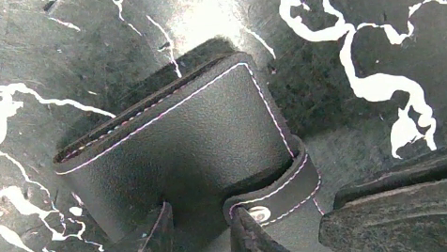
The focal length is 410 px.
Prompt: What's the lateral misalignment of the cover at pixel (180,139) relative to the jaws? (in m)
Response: 0.006 m to the left

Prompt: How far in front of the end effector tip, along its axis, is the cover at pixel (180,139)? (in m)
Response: 0.012 m

